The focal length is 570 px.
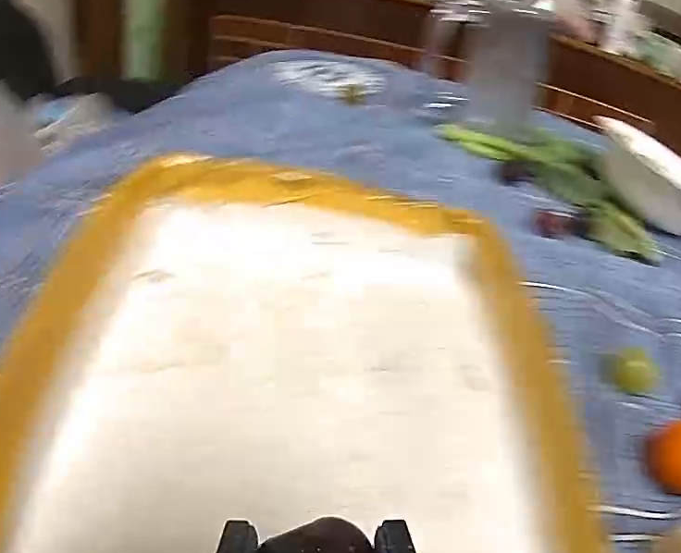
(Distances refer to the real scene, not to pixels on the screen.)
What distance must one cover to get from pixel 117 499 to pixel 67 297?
0.08 meters

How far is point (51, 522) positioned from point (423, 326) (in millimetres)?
189

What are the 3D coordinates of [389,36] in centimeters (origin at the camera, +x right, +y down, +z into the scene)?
(10.4, -51.3, 113.0)

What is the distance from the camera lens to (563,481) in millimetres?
180

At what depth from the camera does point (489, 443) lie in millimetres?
219

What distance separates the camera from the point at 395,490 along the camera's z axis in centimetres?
19.4

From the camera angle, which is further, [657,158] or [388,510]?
[657,158]

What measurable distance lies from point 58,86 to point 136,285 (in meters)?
1.17

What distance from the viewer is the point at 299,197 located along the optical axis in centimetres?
30.5

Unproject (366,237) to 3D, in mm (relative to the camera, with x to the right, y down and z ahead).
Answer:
(14, -22, 313)

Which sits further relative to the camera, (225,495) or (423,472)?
(423,472)

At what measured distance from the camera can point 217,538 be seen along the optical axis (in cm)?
16.6

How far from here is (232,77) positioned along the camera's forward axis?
57.3 centimetres

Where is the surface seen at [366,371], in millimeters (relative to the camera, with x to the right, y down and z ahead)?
(11, 41, 244)

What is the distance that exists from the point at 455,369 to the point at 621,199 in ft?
1.04

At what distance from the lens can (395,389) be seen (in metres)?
0.24

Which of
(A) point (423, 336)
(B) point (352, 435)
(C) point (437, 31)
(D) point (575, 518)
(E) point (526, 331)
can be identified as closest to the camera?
(D) point (575, 518)

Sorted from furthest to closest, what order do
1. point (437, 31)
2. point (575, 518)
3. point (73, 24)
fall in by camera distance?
1. point (73, 24)
2. point (437, 31)
3. point (575, 518)

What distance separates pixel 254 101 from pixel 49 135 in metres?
0.52

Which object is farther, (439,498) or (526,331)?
(526,331)

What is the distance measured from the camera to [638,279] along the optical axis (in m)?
0.37

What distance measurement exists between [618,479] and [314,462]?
0.432ft

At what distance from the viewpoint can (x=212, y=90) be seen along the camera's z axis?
531 mm
